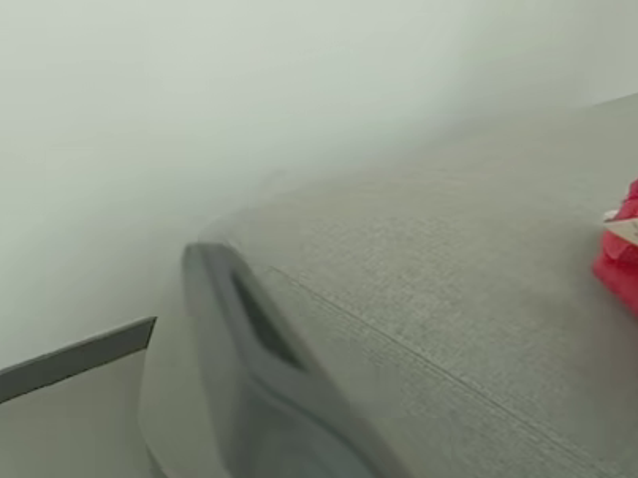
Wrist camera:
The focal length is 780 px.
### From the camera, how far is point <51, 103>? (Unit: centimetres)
74.2 centimetres

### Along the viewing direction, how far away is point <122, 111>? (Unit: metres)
0.820 metres

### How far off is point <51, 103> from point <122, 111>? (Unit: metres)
0.096 metres

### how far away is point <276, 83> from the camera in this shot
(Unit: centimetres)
99.4 centimetres

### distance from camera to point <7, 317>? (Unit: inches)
32.5 inches

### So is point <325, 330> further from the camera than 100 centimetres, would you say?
No

